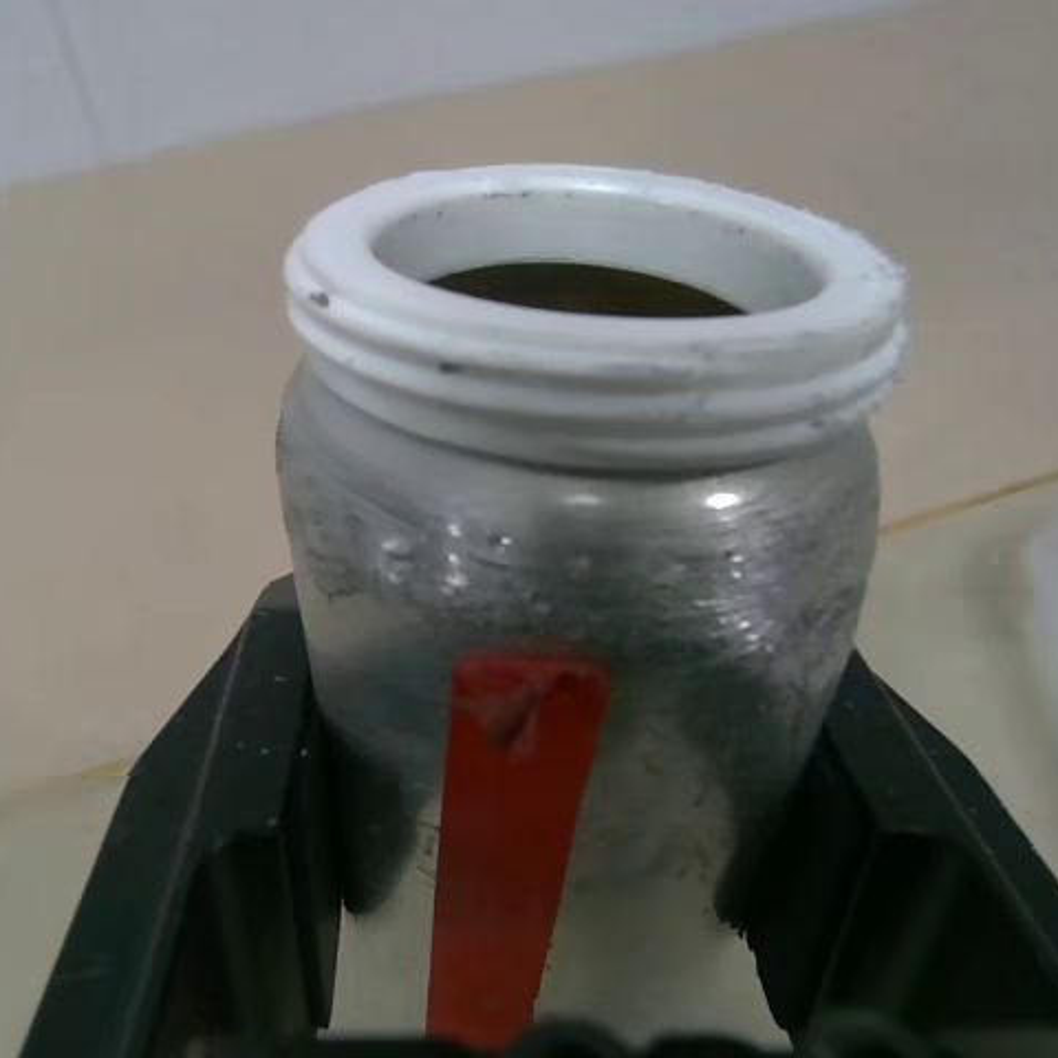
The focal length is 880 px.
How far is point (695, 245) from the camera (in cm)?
6.6
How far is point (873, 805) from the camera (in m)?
0.06
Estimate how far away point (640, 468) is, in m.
0.05
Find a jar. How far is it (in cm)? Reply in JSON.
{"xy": [574, 439], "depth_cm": 5.2}
